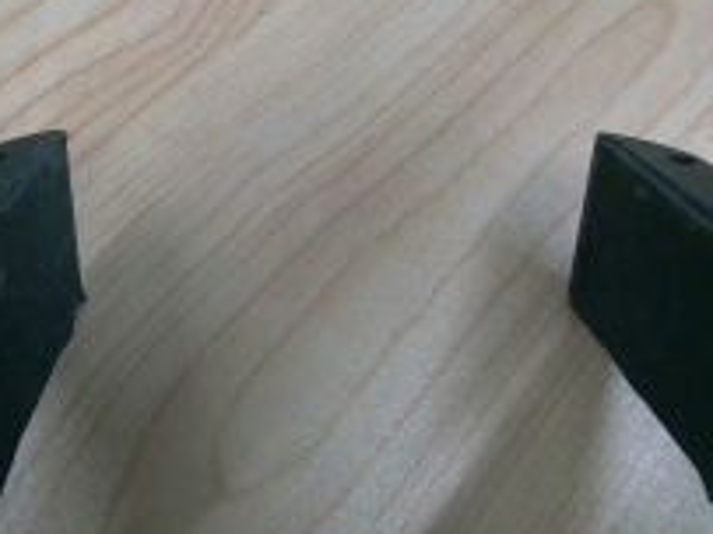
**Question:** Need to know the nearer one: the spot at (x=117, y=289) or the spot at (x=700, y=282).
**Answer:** spot at (x=700, y=282)

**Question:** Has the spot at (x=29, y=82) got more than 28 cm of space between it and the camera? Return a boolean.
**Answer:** False

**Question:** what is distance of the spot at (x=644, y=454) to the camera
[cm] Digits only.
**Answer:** 10.2

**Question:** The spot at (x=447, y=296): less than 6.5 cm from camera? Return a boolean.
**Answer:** False

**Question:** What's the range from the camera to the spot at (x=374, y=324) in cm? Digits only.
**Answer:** 10.4

